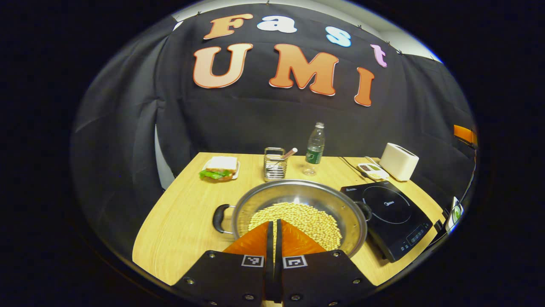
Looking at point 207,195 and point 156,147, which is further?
point 156,147

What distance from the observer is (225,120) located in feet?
2.26

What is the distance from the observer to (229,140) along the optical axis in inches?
29.19

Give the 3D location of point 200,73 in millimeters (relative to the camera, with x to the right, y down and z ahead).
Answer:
(-395, -511, 542)

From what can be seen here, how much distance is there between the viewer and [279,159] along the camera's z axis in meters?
0.46

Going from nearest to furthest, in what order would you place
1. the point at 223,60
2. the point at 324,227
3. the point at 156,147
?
the point at 324,227
the point at 223,60
the point at 156,147

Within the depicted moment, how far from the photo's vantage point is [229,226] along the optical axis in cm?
28.0

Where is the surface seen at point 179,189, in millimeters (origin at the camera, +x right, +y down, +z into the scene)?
(-315, 130, 373)

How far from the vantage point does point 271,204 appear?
0.34m

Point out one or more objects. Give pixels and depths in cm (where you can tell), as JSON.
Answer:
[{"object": "pot", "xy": [300, 213], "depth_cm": 31.5}, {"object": "cooktop", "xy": [394, 215]}]

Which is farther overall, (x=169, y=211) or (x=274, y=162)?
(x=274, y=162)

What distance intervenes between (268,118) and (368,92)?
0.70 metres

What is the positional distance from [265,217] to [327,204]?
6.59 inches

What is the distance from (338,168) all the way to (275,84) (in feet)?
1.86

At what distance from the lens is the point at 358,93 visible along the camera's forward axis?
0.64 meters

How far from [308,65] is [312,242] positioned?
81.3 centimetres

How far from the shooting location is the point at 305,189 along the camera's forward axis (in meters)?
0.35

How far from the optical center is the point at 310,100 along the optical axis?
66.5 cm
